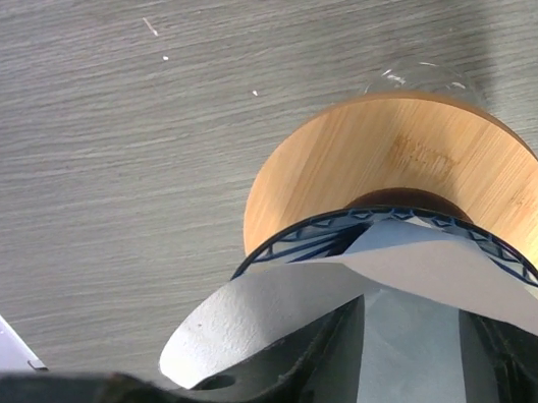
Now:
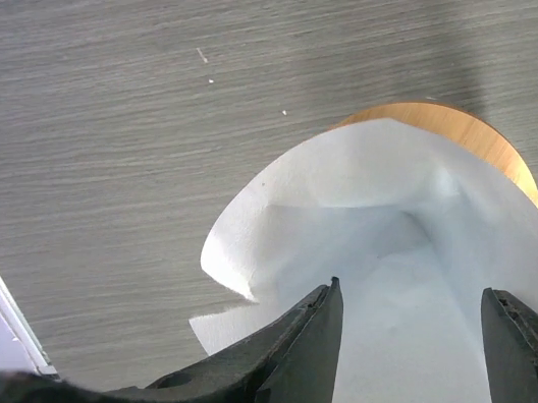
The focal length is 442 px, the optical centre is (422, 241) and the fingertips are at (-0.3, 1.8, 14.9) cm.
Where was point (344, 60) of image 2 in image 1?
[321, 28]
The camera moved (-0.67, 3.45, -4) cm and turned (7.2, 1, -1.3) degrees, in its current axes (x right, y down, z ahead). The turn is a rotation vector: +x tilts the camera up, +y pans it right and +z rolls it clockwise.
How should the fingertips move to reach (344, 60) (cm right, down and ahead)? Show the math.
Match in image 1: (321, 28)
Lens distortion: small
Corrected for the turn = (321, 28) rotated by (-7.2, -1, 1.3) degrees = (322, 90)
Parallax in y = 90 - 60 = 30 px
Pixels from centre = 90 - 241 = -151 px
Depth = (focal length * move down - pixels from centre * move ahead) / parallax = (442 * 3.45 - (-151) * (-4)) / 30 = (1524.9 - 604) / 30 = 920.9 / 30 = 30.7 cm
Right of the camera = (x - centre x) * depth / focal length = (344 - 422) * 30.7 / 442 = -5.4 cm
Down from the camera = (y - centre y) * depth / focal length = (60 - 241) * 30.7 / 442 = -12.6 cm
From the fingertips = (right, down, depth) - fingertips = (-5.4, -12.6, 30.7) - (-0.3, 1.8, 14.9) = (-5.1, -14.4, 15.8) cm
Between the fingers? no
